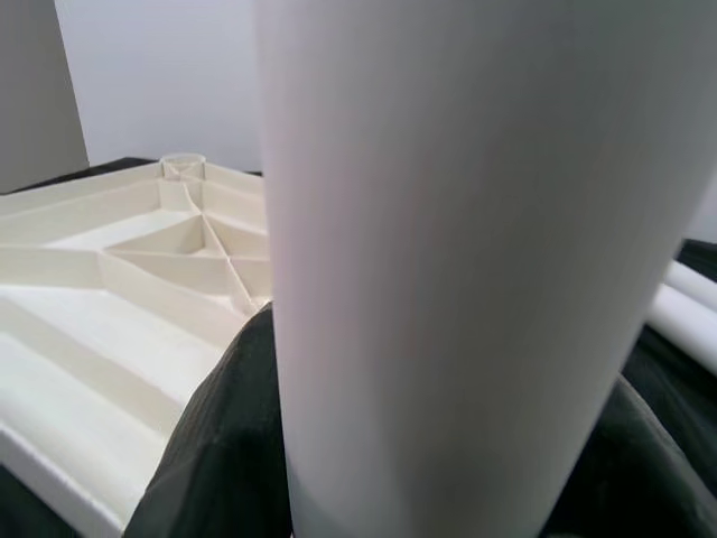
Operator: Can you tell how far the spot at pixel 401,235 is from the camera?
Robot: 47 mm
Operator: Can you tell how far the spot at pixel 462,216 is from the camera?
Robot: 46 mm
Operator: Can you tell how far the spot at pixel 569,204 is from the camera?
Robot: 45 mm
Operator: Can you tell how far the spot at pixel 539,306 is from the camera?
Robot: 50 mm
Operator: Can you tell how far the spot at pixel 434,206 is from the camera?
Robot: 45 mm
